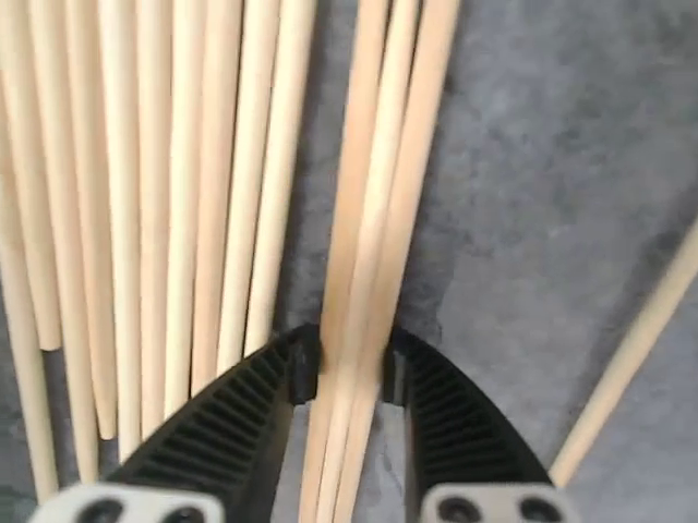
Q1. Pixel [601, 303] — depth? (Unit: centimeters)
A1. Somewhere near 11.6 centimeters.

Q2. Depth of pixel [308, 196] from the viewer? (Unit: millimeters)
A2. 107 millimeters.

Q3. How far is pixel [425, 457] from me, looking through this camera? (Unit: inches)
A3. Approximately 3.4 inches.

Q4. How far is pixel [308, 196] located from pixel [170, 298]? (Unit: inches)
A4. My estimate is 1.6 inches.

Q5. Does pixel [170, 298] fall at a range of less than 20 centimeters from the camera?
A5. Yes.

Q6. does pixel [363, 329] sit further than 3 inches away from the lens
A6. Yes.

